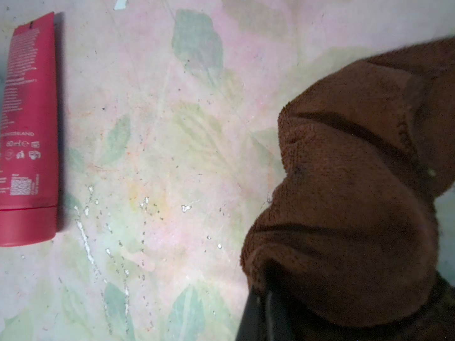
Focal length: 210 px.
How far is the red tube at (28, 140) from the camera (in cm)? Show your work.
Actual size ≈ 14.9 cm
Edges: (25, 244), (33, 21)
Size in pixels = √((33 − 25)² + (244 − 21)²) = 223 px
Depth = focal length × actual size ÷ size in pixels = 210 × 14.9 ÷ 223 = 14.0 cm
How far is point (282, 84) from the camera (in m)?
0.12
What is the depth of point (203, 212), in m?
0.14
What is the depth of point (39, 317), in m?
0.17
